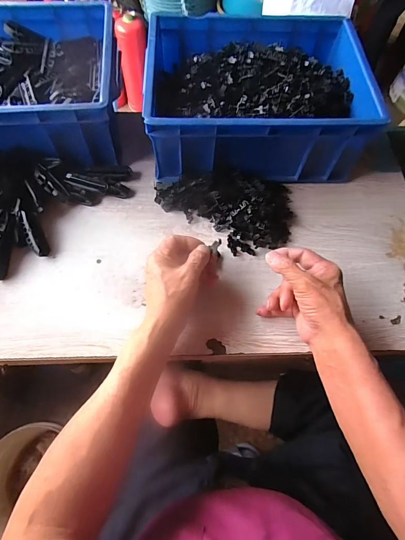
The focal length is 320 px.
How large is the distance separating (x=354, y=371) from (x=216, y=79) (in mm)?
483

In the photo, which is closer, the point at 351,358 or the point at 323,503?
the point at 351,358

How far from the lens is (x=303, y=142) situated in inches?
18.22

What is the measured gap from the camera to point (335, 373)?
1.126ft

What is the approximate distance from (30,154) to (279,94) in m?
0.39

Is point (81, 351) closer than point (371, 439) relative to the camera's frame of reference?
No

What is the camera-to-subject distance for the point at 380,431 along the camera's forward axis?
0.31 metres

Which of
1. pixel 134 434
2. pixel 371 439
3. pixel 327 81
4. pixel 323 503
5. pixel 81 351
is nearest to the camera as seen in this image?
pixel 371 439

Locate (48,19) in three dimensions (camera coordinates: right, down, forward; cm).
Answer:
(-26.3, -42.7, 54.2)

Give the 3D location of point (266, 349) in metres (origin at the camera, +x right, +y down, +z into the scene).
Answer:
(0.084, 0.105, 0.419)

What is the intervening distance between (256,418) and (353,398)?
10.51 inches

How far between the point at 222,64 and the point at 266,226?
293mm

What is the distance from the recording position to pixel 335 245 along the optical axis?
49.2 cm

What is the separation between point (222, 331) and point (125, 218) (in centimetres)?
23.4

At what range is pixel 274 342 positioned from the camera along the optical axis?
1.385ft

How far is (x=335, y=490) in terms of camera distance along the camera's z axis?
45.9 cm

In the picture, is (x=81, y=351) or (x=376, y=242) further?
(x=376, y=242)

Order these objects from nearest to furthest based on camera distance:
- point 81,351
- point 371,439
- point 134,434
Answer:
point 371,439, point 134,434, point 81,351

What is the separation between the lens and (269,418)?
0.55 m

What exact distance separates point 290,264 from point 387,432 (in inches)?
7.54

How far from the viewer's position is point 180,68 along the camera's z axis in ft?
1.81

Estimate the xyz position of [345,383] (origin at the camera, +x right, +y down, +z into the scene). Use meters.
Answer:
(0.149, 0.119, 0.333)

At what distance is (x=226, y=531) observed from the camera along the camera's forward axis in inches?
12.64
